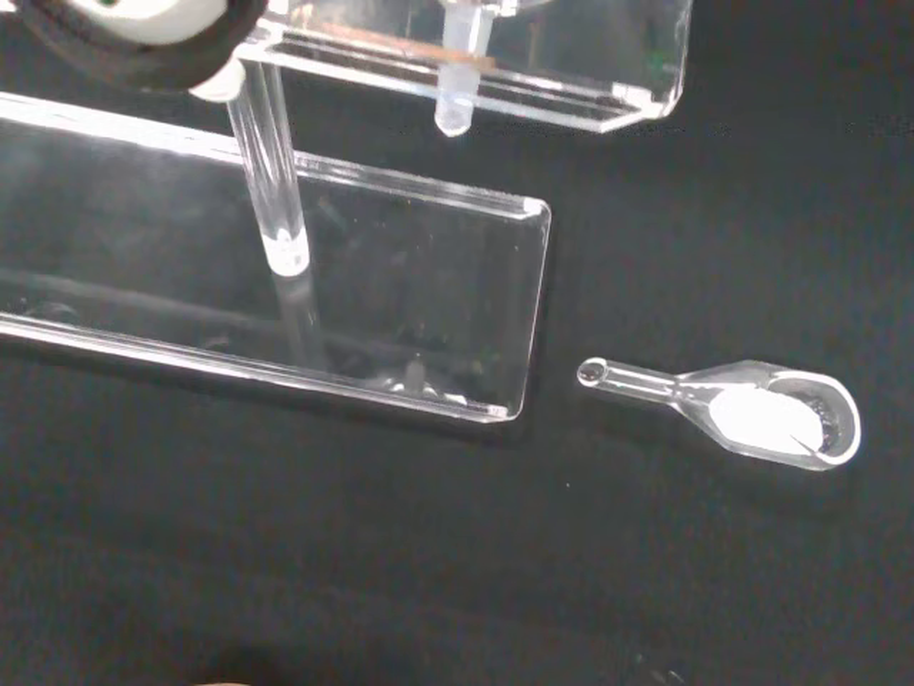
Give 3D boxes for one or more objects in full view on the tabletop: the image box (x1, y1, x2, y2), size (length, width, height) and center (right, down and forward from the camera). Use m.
- glass weighing funnel: [577, 357, 861, 472]; [0.105, 0.033, 0.017]; [0.100, 0.024, 0.334] m

